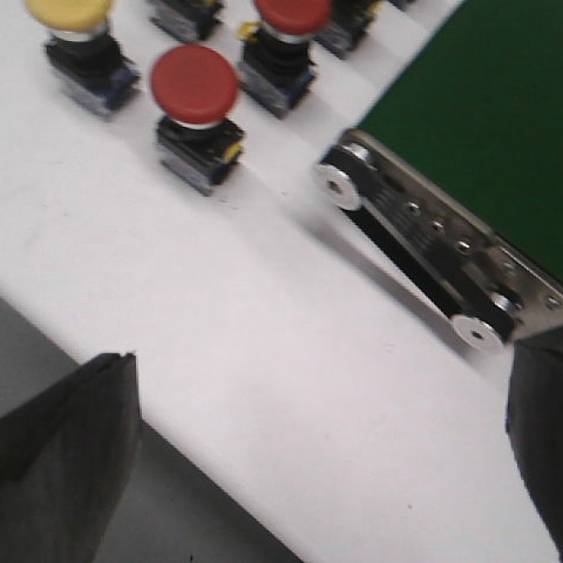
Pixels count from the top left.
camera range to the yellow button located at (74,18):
250 mm
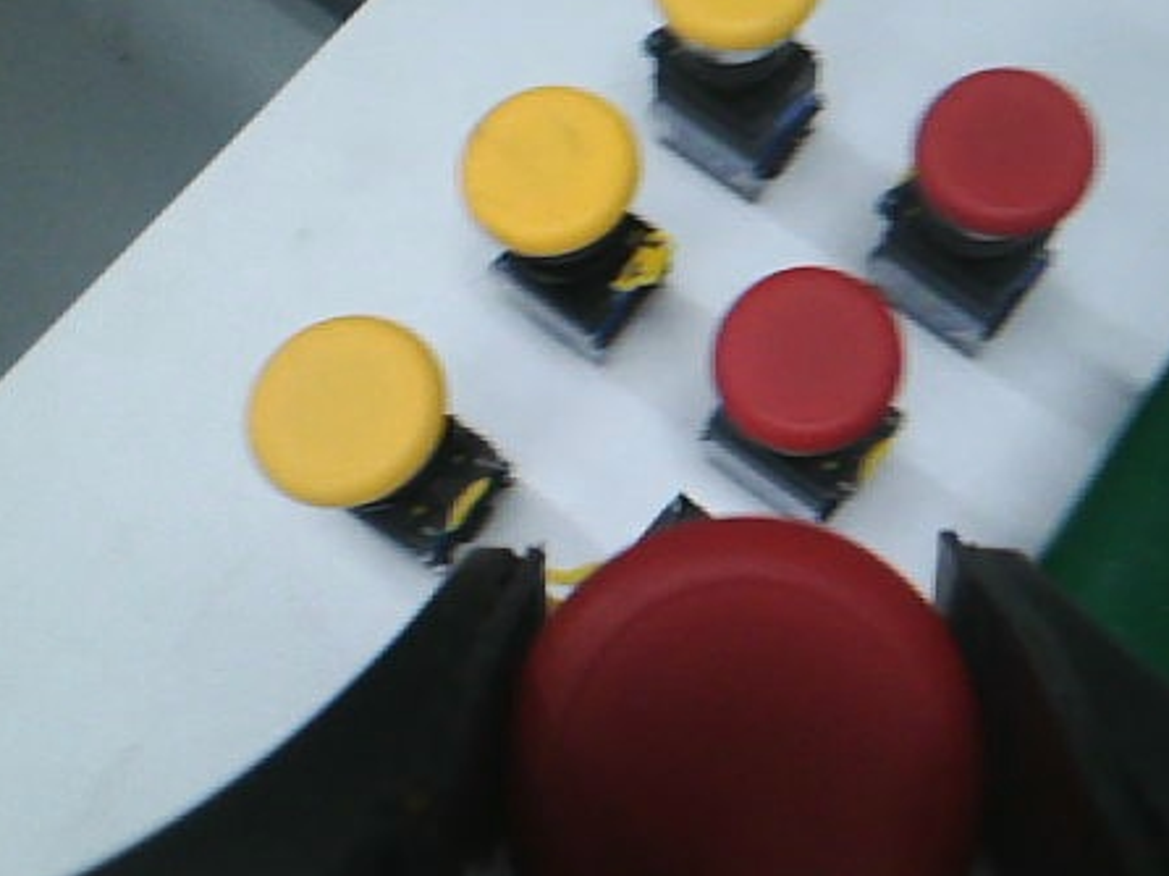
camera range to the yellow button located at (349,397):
248 mm
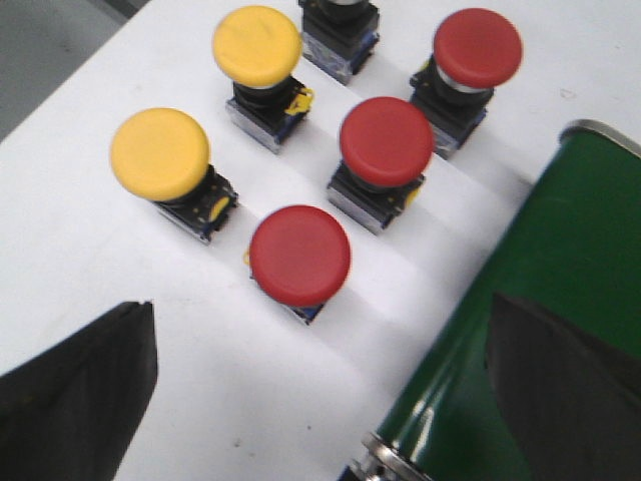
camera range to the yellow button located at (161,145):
192 mm
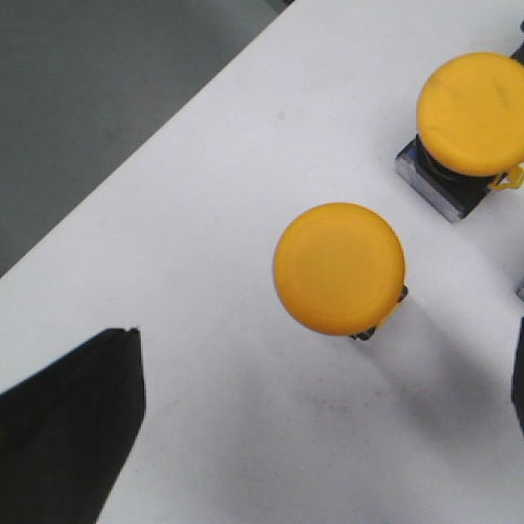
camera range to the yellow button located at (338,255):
151 mm
